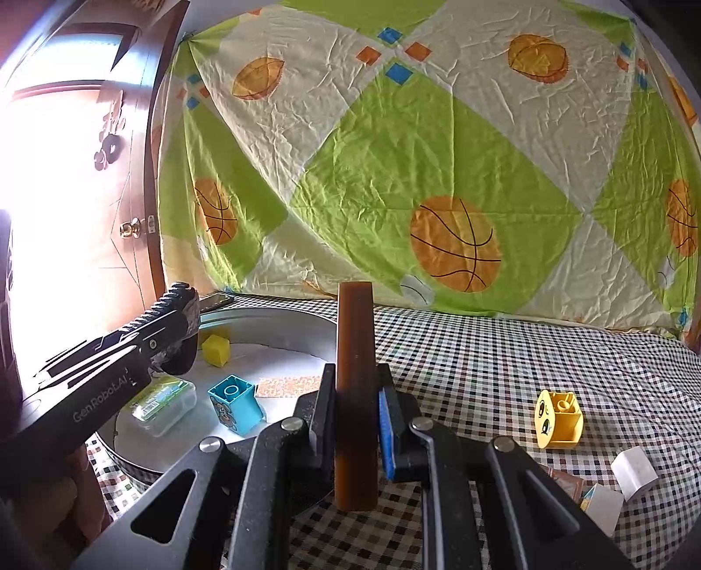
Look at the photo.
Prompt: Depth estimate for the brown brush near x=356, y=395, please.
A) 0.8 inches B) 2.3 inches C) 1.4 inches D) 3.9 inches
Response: D

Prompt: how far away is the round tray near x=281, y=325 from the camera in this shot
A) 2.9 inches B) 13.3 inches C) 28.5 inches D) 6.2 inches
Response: B

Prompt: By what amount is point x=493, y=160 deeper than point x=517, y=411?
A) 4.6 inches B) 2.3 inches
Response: A

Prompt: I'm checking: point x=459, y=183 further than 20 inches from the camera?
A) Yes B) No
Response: B

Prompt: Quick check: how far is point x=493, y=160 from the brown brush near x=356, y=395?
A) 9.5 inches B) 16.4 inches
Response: B

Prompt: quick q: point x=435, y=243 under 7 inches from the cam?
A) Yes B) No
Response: B

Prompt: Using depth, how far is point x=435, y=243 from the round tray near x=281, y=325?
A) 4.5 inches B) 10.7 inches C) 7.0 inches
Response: B

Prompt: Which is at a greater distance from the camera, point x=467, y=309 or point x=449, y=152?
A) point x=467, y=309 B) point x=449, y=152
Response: A

